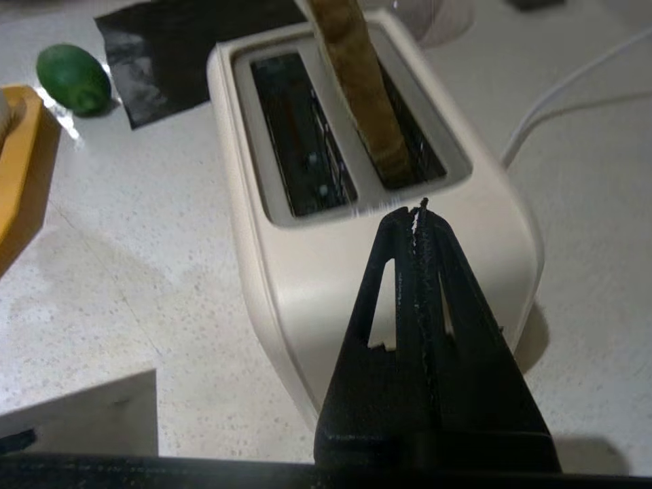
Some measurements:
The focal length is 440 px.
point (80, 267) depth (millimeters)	403
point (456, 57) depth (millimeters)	504
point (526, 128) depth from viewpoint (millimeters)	426
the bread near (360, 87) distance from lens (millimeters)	176
